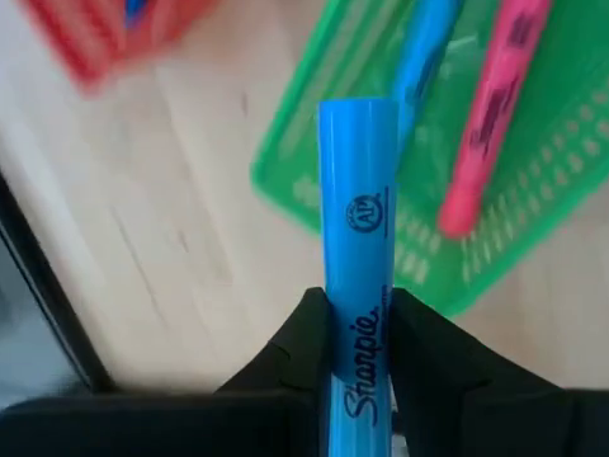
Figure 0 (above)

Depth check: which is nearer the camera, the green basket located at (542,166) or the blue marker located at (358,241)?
The blue marker.
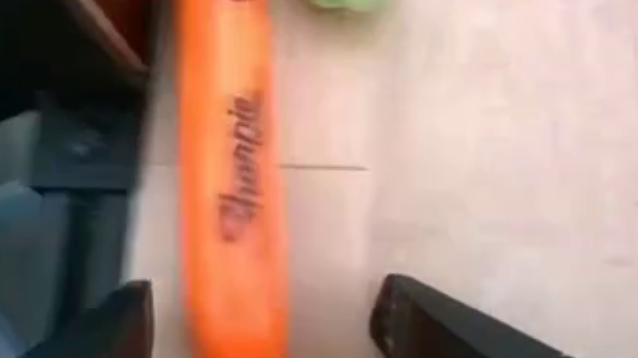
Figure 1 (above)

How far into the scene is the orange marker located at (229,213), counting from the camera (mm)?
99 millimetres.
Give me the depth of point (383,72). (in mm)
118 millimetres.
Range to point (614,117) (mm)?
114 millimetres.
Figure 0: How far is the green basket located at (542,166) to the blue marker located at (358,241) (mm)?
117 millimetres.
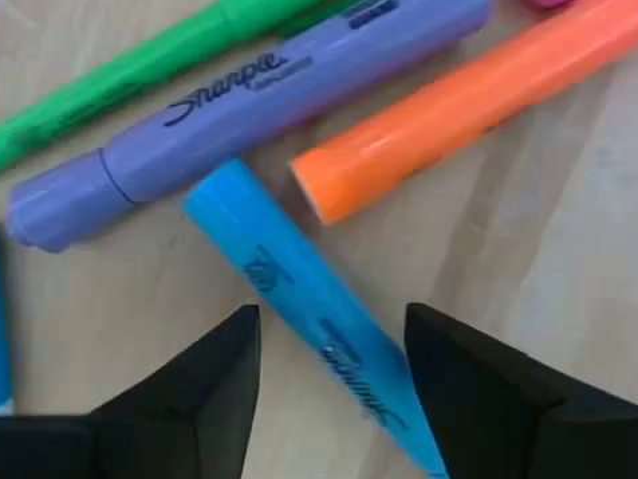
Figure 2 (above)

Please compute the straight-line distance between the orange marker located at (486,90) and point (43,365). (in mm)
129 millimetres.
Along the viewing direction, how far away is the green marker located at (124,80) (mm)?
98 millimetres.
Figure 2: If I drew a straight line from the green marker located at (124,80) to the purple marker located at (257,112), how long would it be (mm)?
33 millimetres.
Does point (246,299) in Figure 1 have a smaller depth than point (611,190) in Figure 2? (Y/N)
Y.
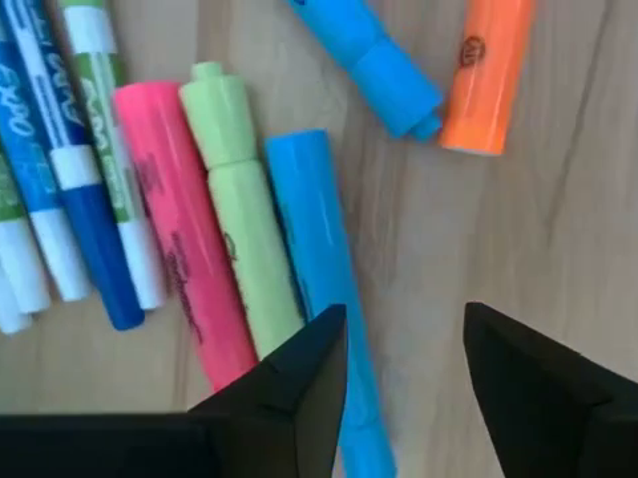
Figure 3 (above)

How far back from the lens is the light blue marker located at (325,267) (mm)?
129 millimetres.
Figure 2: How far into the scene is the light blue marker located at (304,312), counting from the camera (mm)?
97 millimetres.
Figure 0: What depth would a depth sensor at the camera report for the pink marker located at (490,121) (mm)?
159 millimetres.
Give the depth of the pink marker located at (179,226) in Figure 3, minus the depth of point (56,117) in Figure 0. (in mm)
-161 millimetres.
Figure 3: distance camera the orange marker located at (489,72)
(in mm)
113 millimetres.
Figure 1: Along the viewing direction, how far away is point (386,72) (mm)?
118 millimetres.
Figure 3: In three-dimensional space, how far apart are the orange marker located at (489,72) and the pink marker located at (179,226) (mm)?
99 millimetres.
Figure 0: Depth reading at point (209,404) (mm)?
35 millimetres.
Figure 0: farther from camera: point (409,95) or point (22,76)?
Point (22,76).
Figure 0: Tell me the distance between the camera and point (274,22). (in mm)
203 millimetres.
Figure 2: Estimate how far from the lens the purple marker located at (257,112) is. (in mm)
96 millimetres.
